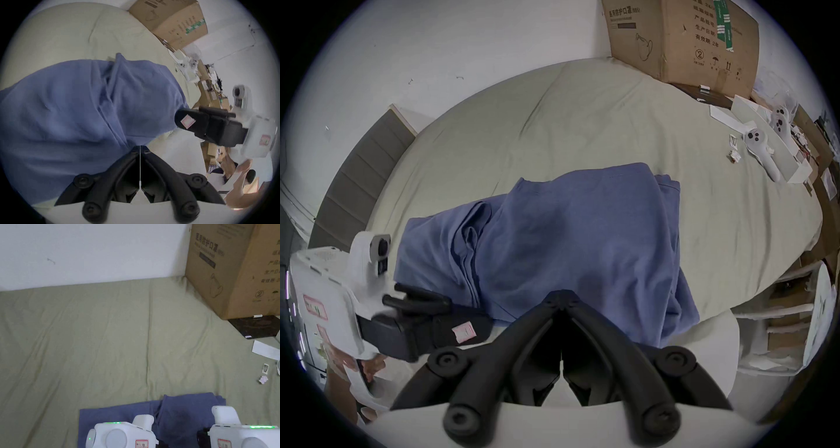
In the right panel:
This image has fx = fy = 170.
Is distance camera to the blue short-sleeved shirt at (571, 242) smaller than 10 centimetres? Yes or no?
Answer:
no
Compute the depth of the surface at (527, 201) in camera coordinates. [centimetres]
Answer:
20.8 centimetres
what is distance of the surface at (577, 246) to the camera
[centimetres]
Answer:
16.9 centimetres
Not the pixel distance, the real one: how far is the blue short-sleeved shirt at (571, 242) from the surface at (514, 137), in centimetres?
Answer:
26.1 centimetres
Length of the straight line joining the surface at (559, 296) and the surface at (448, 118), in centimetres?
Answer:
100.5 centimetres
Estimate the camera's range to the surface at (689, 160). [centimetres]
Answer:
18.7 centimetres
What depth would a depth sensor at the camera report for the surface at (559, 296), in centimetres?
Answer:
9.6 centimetres
